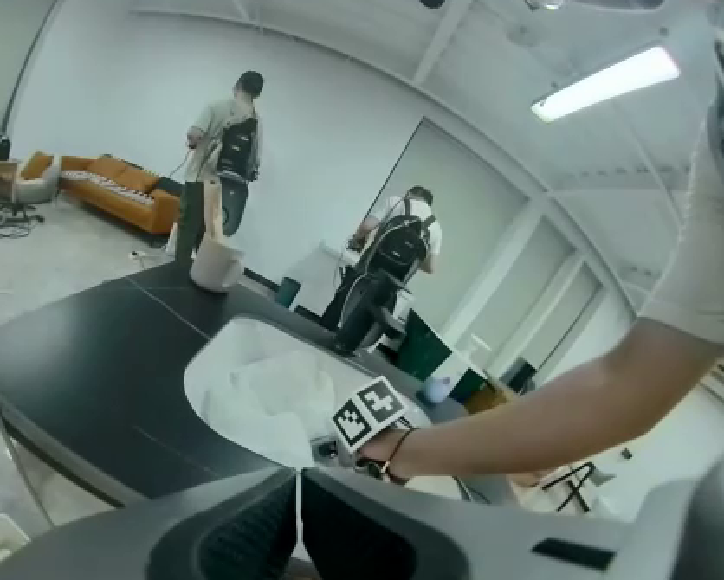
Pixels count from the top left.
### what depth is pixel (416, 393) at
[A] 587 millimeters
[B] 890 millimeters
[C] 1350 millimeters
[A] 587 millimeters

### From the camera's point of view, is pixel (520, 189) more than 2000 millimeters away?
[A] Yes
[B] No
[A] Yes

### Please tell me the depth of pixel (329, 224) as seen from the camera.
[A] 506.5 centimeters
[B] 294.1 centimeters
[B] 294.1 centimeters

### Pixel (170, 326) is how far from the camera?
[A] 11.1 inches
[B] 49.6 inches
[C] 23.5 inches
[A] 11.1 inches

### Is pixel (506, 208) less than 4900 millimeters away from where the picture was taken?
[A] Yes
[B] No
[A] Yes

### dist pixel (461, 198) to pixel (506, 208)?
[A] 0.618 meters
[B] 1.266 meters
[A] 0.618 meters

